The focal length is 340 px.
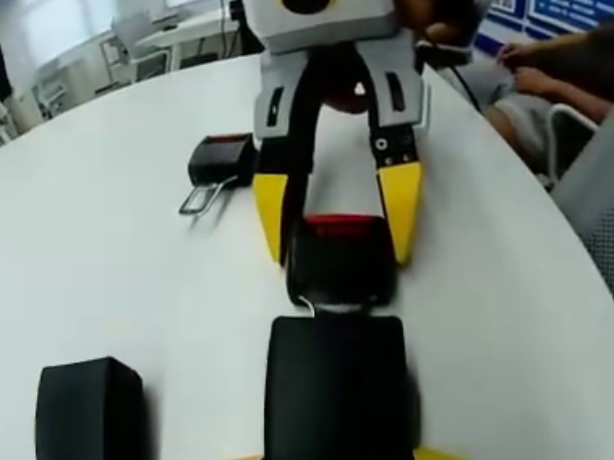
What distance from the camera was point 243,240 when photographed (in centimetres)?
19.9

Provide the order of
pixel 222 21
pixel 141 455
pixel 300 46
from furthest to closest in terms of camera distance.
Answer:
pixel 222 21, pixel 300 46, pixel 141 455

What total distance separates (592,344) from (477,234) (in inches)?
3.67

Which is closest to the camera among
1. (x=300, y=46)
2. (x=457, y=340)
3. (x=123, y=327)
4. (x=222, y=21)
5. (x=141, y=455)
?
(x=141, y=455)

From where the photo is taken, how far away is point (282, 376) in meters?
0.107

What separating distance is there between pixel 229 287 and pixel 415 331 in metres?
0.096

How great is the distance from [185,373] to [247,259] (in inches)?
2.80

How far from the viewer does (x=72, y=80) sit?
3336 mm

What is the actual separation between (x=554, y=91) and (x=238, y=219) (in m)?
0.831

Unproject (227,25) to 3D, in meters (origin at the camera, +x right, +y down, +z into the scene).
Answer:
(-0.417, -1.076, 1.518)

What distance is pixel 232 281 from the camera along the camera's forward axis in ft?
0.580

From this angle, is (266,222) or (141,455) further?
(266,222)

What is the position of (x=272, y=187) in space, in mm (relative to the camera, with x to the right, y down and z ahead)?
(-18, -23, 182)

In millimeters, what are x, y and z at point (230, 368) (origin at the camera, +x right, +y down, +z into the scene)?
(-34, 60, 139)

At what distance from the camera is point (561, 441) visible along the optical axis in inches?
3.65

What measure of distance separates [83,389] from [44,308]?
0.383 ft

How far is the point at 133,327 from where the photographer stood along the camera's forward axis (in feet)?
0.527

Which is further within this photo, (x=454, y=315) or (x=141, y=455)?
(x=454, y=315)

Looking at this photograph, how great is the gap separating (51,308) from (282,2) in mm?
227

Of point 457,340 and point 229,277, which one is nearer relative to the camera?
point 457,340

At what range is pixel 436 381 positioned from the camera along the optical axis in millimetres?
124

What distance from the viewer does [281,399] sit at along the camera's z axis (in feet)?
0.334

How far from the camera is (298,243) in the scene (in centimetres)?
15.9
